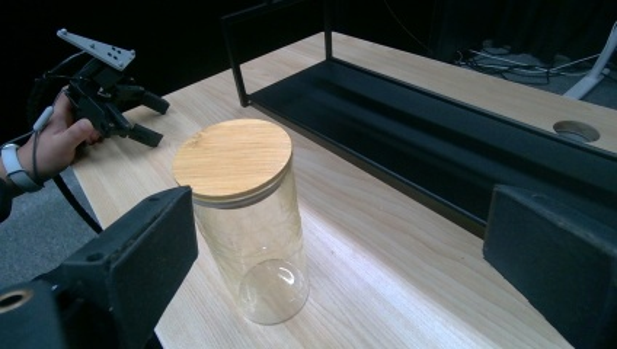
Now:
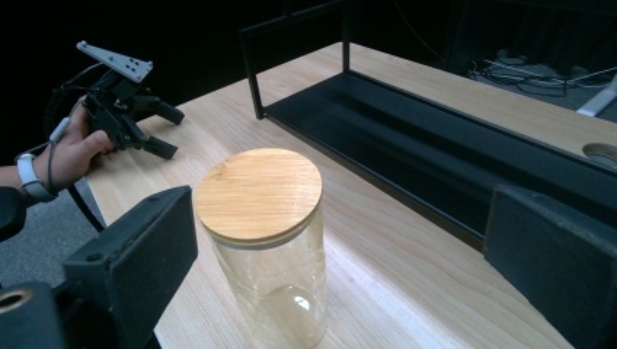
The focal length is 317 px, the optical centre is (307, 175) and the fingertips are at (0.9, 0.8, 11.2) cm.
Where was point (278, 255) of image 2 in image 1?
[251, 213]
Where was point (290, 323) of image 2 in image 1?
[269, 286]
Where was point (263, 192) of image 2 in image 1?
[236, 156]
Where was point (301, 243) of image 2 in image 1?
[274, 203]
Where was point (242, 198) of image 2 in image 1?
[216, 162]
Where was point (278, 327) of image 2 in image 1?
[257, 291]
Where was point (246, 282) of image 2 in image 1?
[222, 242]
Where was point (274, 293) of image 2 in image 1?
[250, 253]
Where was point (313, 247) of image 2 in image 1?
[286, 209]
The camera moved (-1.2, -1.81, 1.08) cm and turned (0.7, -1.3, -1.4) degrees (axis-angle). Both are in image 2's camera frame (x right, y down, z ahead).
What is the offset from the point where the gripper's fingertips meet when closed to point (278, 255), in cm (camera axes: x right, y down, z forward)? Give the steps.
In image 1: (251, 213)
Lens distortion: small
Without the rotation = (251, 213) rotated by (-0.7, 1.3, 1.4) degrees = (257, 215)
Parallax in y = 215 - 255 = -40 px
Pixels from centre = 215 - 175 = 40 px
Depth = (focal length * move down - pixels from centre * move ahead) / parallax = (317 * (-1.81) - 40 * 1.08) / (-40) = (-573.77 - 43.2) / (-40) = -616.97 / (-40) = 15.4 cm
Right of the camera = (x - centre x) * depth / focal length = (278 - 307) * 15.4 / 317 = -1.4 cm
Down from the camera = (y - centre y) * depth / focal length = (255 - 175) * 15.4 / 317 = 3.9 cm
From the fingertips = (right, down, depth) - fingertips = (-1.4, 3.9, 15.4) - (0.9, 0.8, 11.2) = (-2.3, 3.1, 4.2) cm
Would the fingertips close on that exact spot? no
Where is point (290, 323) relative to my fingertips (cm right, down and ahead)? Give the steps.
In image 1: (269, 286)
Lens distortion: small
Without the rotation = (269, 286) rotated by (-0.7, 1.3, 1.4) degrees = (273, 289)
Parallax in y = 289 - 323 = -34 px
Pixels from centre = 289 - 175 = 114 px
Depth = (focal length * move down - pixels from centre * move ahead) / parallax = (317 * (-1.81) - 114 * 1.08) / (-34) = (-573.77 - 123.12) / (-34) = -696.89 / (-34) = 20.5 cm
Right of the camera = (x - centre x) * depth / focal length = (290 - 307) * 20.5 / 317 = -1.1 cm
Down from the camera = (y - centre y) * depth / focal length = (323 - 175) * 20.5 / 317 = 9.6 cm
From the fingertips = (right, down, depth) - fingertips = (-1.1, 9.6, 20.5) - (0.9, 0.8, 11.2) = (-2.0, 8.8, 9.3) cm
Would the fingertips close on that exact spot? no
